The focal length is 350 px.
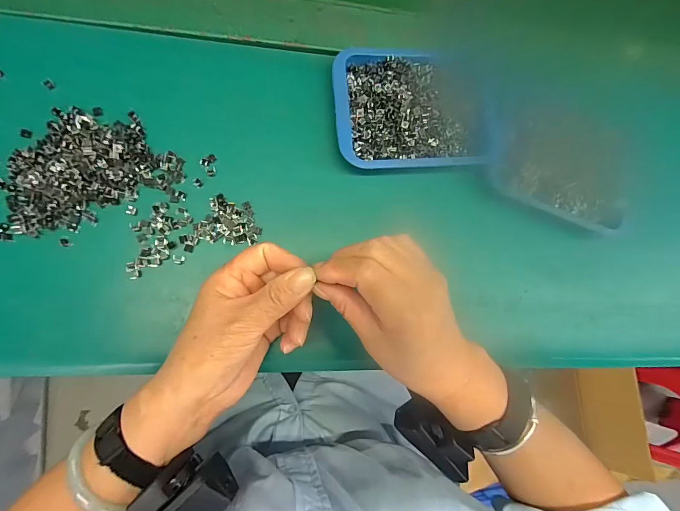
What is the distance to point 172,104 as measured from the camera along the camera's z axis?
312 mm

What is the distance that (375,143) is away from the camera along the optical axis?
1.070 feet

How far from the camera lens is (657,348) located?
364 millimetres

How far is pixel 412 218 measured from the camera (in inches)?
14.46

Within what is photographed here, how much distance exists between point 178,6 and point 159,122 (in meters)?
0.12

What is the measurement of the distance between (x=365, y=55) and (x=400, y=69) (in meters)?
0.04

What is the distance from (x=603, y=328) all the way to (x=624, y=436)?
2.482 feet

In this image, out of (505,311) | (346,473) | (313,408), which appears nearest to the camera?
(346,473)

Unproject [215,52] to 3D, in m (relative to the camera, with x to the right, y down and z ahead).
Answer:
(-0.115, -0.187, 0.323)

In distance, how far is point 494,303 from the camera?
0.34 meters

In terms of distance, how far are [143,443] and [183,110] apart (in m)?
0.26

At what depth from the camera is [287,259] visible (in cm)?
24.2

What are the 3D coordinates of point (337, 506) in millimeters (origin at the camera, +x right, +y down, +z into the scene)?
(-2, 170, 237)

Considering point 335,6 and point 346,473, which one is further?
point 335,6

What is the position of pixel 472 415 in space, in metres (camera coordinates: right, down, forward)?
(0.091, 0.110, 0.242)

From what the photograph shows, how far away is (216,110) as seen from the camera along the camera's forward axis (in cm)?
31.6

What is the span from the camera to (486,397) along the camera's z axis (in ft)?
0.80

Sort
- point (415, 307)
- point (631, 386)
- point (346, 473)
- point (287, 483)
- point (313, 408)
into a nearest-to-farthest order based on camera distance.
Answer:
point (415, 307), point (287, 483), point (346, 473), point (313, 408), point (631, 386)

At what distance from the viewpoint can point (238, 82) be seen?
32.4 cm

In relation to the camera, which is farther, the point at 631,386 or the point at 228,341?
the point at 631,386

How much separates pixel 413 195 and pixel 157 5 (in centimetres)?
30.1

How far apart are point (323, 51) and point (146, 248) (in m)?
0.25
